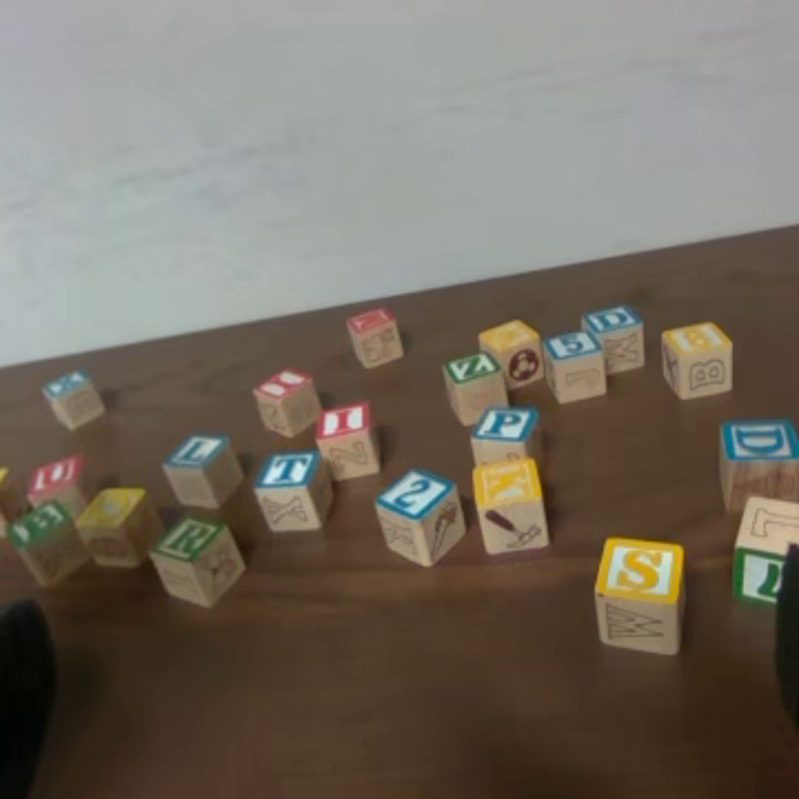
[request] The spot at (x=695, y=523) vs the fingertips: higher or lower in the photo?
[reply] higher
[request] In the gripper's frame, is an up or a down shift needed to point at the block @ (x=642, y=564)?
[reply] down
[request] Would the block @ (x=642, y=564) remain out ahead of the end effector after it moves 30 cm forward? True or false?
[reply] false
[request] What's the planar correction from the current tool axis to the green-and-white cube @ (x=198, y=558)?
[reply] left by 10.0 cm, down by 14.0 cm
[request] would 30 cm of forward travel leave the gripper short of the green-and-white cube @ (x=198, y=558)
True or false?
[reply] false
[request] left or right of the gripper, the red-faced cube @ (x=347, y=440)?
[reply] left
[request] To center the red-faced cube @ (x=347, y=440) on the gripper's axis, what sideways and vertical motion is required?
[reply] left by 3.5 cm, down by 11.8 cm
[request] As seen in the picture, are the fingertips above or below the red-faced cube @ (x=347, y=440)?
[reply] below
